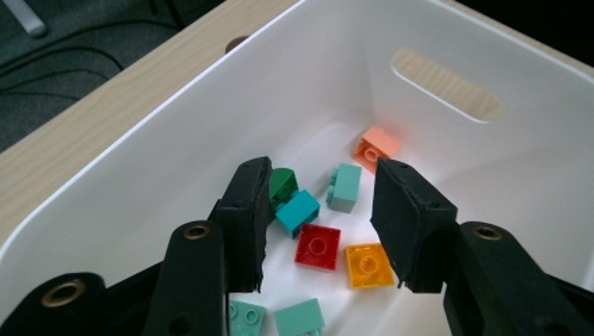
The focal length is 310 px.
Tell me the distance from the viewpoint to the red brick located at x=317, y=247. Use a full sentence.
The image puts the red brick located at x=317, y=247 at a depth of 9.4 inches.
Check the length of the pale mint brick located at x=343, y=186. Use a full sentence.
Physically, the pale mint brick located at x=343, y=186 is about 1.6 inches in length.
I'd like to know the width of the teal-blue brick located at x=297, y=212. Use a full sentence.
The teal-blue brick located at x=297, y=212 has a width of 0.9 inches.
Does the pale mint brick located at x=343, y=186 fit in 2 inches of space side to side? Answer yes or no.
yes
how far the salmon brick located at x=376, y=147 from the dark green brick located at x=283, y=186
Use a full sentence.
Between the salmon brick located at x=376, y=147 and the dark green brick located at x=283, y=186, the distance is 3.5 inches.
What is the real-world size of the teal-blue brick located at x=297, y=212 at its longest? Use a full sentence.
The longest visible dimension of the teal-blue brick located at x=297, y=212 is 1.4 inches.
How far apart, point to point, are the teal-blue brick located at x=297, y=212 and the red brick located at x=317, y=247? Use a full sentence.
Between the teal-blue brick located at x=297, y=212 and the red brick located at x=317, y=247, the distance is 1.2 inches.
To pick up the red brick located at x=317, y=247, how wide is it across? Use a full sentence.
The red brick located at x=317, y=247 is approximately 1.2 inches in width.
